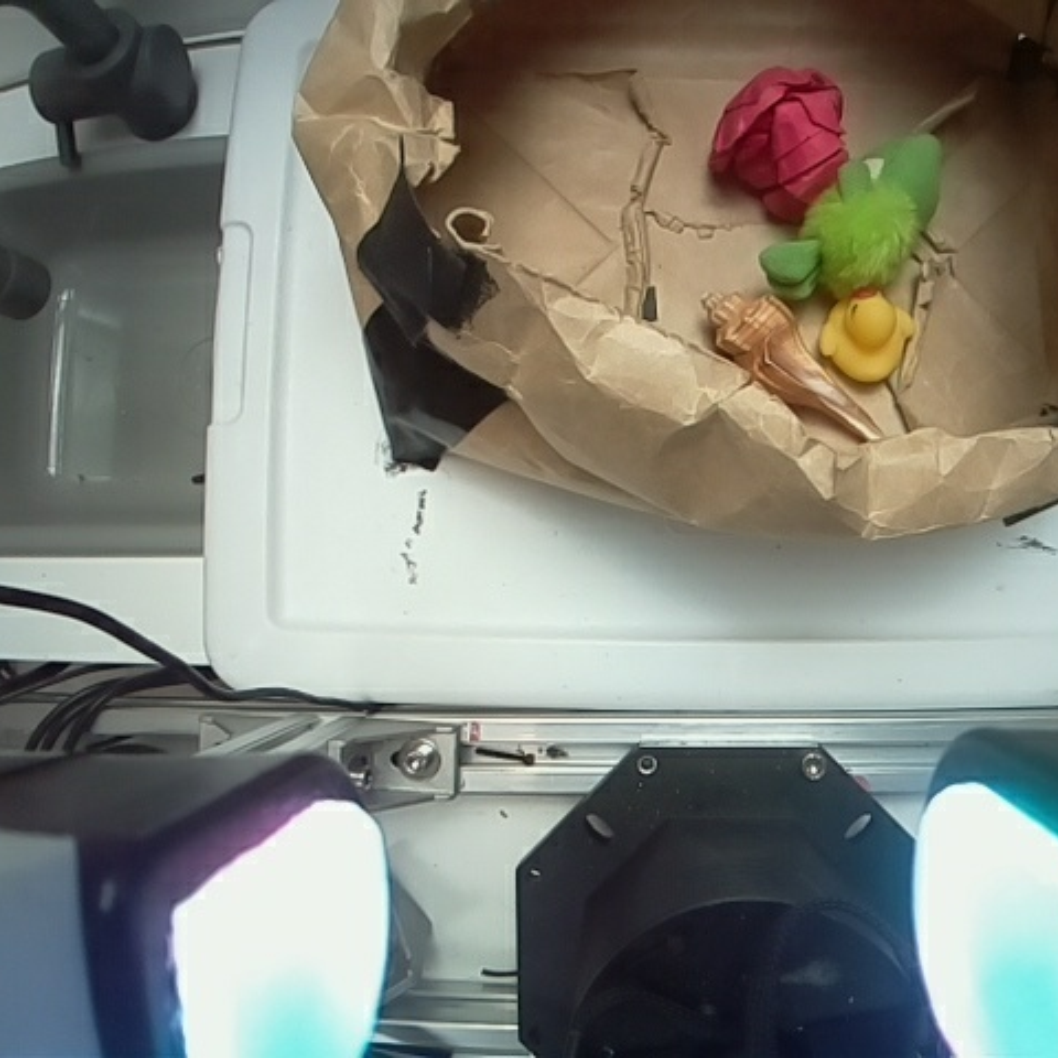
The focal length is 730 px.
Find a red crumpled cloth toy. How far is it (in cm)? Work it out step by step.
Location: (779, 124)
Edge pixels: (747, 192), (824, 76)
Size in pixels = √((824 − 747)² + (192 − 76)²) = 139 px
Physical size ≈ 4.9 cm
Distance = focal length × physical size ÷ size in pixels = 730 × 4.9 ÷ 139 = 25.7 cm
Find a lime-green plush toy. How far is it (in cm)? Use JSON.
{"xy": [867, 221], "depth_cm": 25.1}
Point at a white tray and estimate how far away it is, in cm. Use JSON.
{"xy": [728, 594], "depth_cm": 28.2}
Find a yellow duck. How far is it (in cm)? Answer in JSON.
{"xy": [862, 338], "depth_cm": 26.8}
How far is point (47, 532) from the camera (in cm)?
29.9
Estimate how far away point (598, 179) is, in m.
0.29
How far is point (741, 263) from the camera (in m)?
0.29
